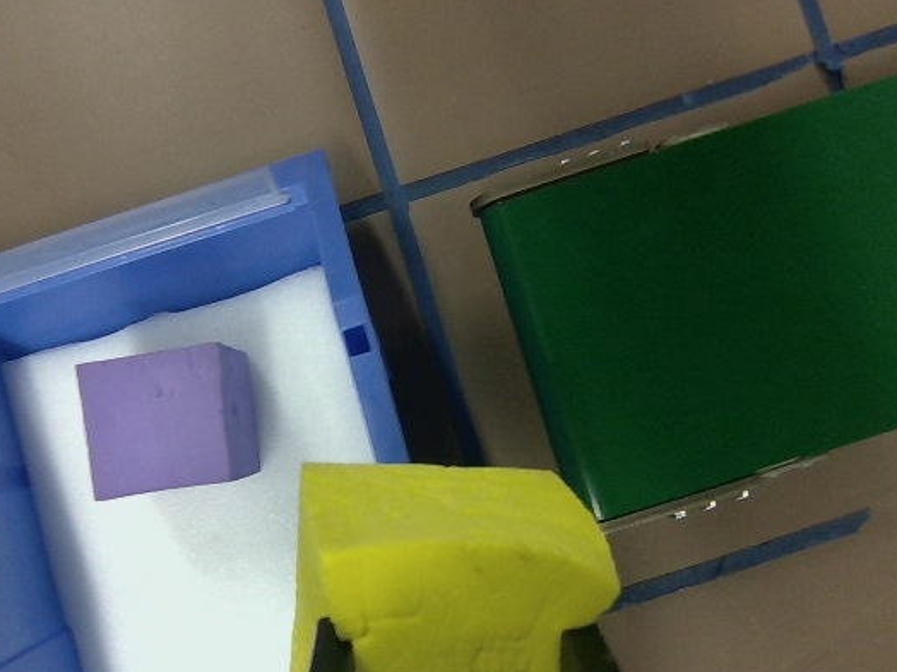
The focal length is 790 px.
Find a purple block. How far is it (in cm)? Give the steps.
Pixel: (172, 421)
Endpoints: (159, 350), (179, 486)
Span in the image = sqrt((179 - 159)^2 + (486 - 350)^2) = 137 px
True span: about 5.7 cm
Distance from the camera = focal length * true span / span in the image = 790 * 5.7 / 137 = 32.9 cm
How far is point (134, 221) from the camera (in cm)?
36.8
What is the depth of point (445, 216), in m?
0.421
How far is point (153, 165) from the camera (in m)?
0.431
